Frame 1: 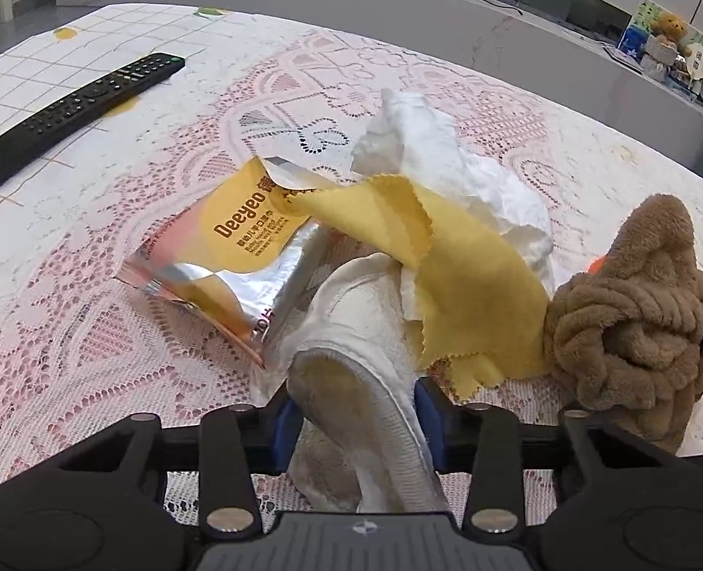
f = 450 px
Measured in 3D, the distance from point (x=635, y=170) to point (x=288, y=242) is 0.417 m.
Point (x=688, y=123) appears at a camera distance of 1.300 m.
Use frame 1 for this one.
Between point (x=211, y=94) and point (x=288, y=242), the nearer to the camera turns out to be point (x=288, y=242).
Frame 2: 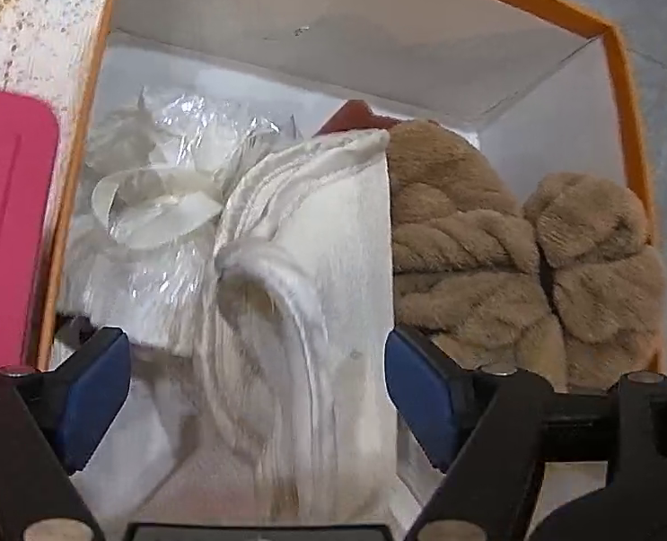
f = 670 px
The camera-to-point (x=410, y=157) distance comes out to 0.250 m.
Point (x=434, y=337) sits 0.227 m from the camera.
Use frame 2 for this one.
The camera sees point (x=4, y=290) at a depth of 0.141 m.
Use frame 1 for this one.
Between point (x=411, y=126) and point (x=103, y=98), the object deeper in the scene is point (x=103, y=98).
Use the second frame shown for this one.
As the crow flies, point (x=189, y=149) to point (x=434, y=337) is 0.104 m.
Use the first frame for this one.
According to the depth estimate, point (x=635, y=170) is 0.412 m from the camera.
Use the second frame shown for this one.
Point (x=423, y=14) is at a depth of 0.265 m.
